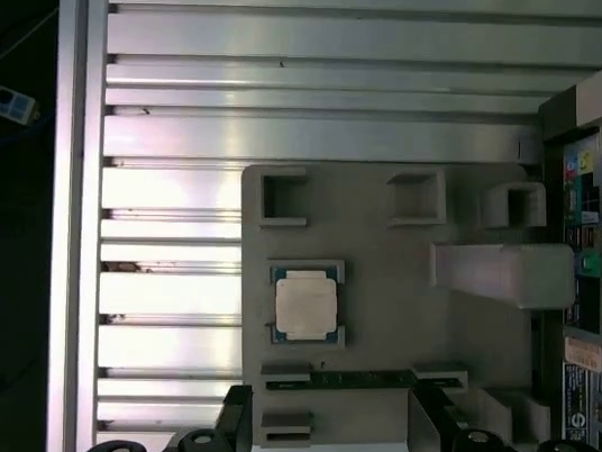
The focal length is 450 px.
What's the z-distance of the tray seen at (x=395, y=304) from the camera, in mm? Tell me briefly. Roughly 330 mm from the viewpoint.
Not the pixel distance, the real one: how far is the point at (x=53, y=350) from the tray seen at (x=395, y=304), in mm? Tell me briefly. Straight line: 256 mm.
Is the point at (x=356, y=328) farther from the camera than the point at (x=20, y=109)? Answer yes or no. No.
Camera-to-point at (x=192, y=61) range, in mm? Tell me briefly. Depth: 342 mm.
